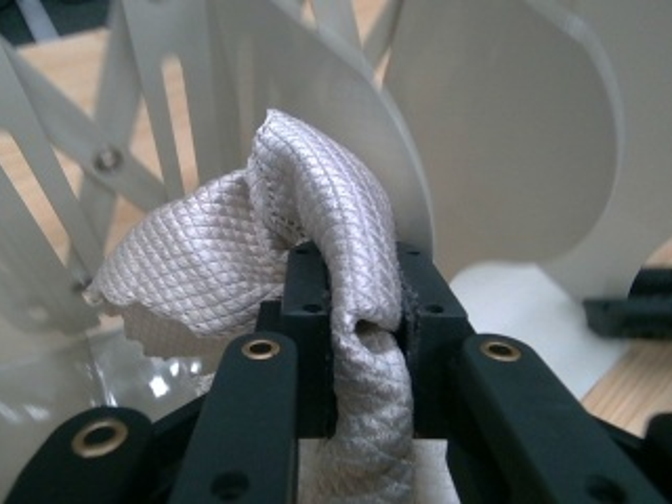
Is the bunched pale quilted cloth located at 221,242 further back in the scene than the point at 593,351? no
